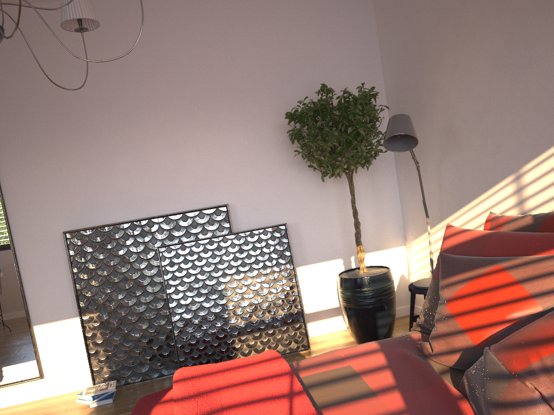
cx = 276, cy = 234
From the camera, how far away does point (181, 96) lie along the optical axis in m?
3.75

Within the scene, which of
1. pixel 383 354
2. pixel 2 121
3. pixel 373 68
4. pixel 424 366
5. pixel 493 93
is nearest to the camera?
pixel 424 366

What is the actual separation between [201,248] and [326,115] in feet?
4.50

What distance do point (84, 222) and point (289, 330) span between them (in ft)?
5.88

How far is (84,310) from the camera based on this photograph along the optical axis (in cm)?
360

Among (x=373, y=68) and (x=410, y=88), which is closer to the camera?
(x=410, y=88)

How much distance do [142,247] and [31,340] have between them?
109 cm

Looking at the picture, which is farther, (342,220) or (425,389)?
(342,220)

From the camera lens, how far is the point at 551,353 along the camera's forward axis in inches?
51.4

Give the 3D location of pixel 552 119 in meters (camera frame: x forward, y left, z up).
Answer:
(2.39, -1.37, 0.57)

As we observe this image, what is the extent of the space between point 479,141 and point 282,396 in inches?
84.7

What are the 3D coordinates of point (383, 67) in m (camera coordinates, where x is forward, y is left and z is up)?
(4.04, -0.90, 1.41)

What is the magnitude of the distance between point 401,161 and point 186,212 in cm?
183

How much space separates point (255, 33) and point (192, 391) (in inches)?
118

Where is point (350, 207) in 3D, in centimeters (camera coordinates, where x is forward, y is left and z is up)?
(409, -63, 23)

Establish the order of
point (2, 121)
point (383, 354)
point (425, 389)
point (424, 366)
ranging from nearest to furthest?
point (425, 389) → point (424, 366) → point (383, 354) → point (2, 121)

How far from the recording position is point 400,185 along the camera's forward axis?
4.12 m

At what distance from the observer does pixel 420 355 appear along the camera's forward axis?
2.00m

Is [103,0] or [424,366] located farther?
[103,0]

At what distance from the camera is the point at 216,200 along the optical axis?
3858 millimetres

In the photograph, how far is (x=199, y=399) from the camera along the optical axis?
1.71m

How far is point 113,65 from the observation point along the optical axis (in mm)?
3635

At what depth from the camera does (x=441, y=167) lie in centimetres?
344
